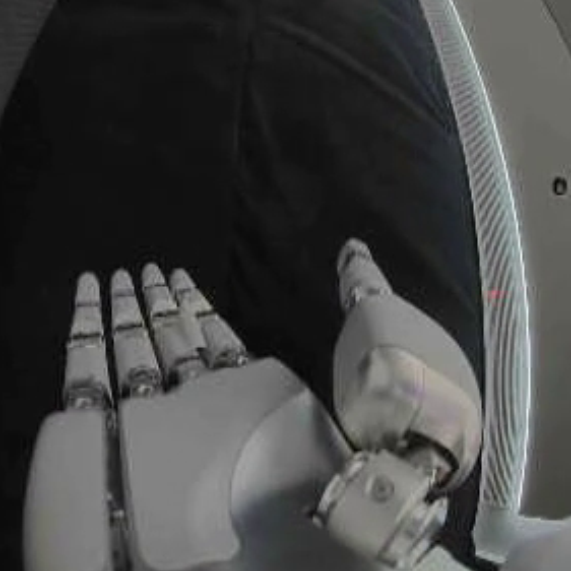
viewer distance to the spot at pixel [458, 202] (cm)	109.9
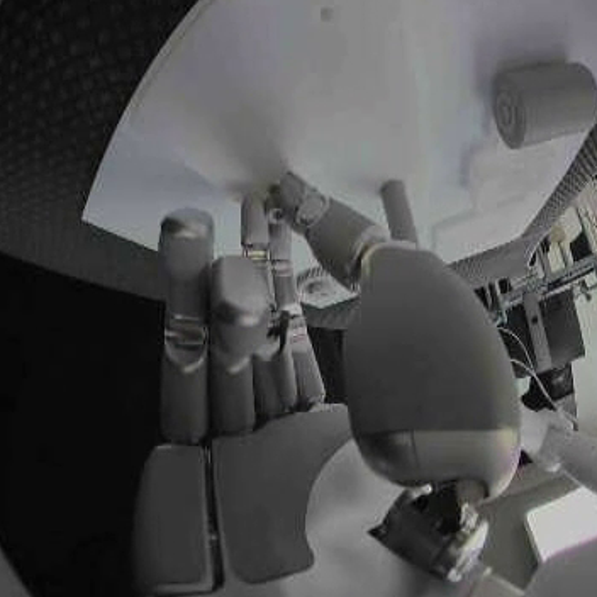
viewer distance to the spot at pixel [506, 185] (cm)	13.8
